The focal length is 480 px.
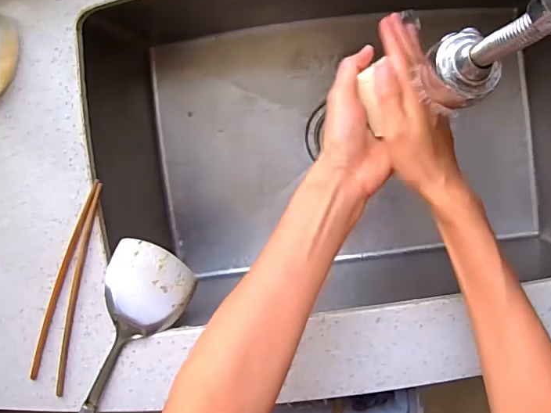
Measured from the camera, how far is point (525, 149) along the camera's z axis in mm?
650

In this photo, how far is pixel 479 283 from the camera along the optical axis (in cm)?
34.0

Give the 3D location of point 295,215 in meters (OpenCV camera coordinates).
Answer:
(0.015, 0.007, 0.363)

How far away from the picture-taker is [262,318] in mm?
334

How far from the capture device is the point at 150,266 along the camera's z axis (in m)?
0.504

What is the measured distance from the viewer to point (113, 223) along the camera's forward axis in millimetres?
626

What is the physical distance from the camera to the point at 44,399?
53.3cm

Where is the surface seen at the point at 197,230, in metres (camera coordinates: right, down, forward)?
(-0.118, 0.034, 0.720)

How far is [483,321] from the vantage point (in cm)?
34.1

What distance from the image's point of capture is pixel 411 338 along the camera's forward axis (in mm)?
466

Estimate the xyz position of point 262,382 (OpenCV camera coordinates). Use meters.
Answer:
(-0.012, 0.123, 0.325)

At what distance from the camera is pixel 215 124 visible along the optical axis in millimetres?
688
